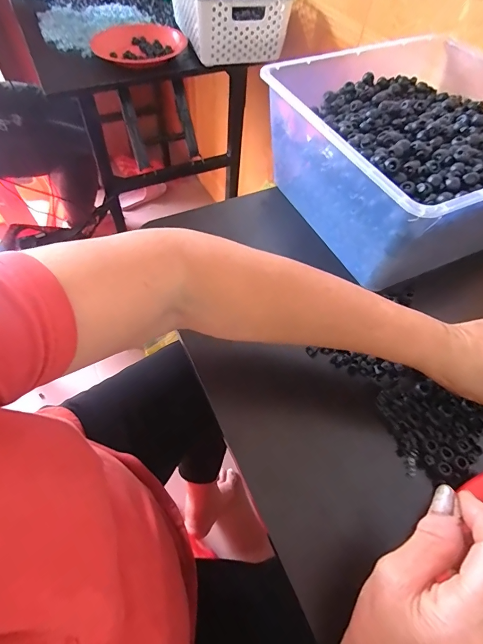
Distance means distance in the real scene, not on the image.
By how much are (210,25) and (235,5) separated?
0.057 metres

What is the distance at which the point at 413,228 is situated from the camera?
0.340 metres

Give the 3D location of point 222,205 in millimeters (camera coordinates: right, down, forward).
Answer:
(-28, -171, 529)

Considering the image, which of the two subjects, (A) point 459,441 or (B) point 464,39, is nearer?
(A) point 459,441

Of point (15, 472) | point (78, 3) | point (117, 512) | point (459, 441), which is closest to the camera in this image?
point (15, 472)

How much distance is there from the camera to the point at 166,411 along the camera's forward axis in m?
0.559

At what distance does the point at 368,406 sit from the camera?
38.5 centimetres

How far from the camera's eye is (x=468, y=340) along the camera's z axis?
0.980 ft

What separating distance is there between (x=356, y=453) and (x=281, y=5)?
83.3 centimetres

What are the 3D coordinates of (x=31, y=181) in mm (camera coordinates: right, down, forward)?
(-641, -429, 1079)

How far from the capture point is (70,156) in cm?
109.9

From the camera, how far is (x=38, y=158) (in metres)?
1.084

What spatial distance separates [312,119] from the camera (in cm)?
42.4

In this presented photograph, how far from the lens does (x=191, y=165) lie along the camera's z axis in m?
0.976

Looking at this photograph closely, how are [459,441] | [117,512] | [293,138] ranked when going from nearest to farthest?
1. [117,512]
2. [459,441]
3. [293,138]

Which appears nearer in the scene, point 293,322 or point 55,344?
point 55,344

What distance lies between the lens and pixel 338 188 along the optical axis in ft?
1.322

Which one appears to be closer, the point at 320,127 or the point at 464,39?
the point at 320,127

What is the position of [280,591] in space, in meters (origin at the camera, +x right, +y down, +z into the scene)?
(0.048, 0.336, 0.451)

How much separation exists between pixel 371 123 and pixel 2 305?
449mm

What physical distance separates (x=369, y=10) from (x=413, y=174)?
1.483ft

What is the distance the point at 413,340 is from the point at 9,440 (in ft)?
0.920

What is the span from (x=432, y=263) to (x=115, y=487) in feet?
1.398
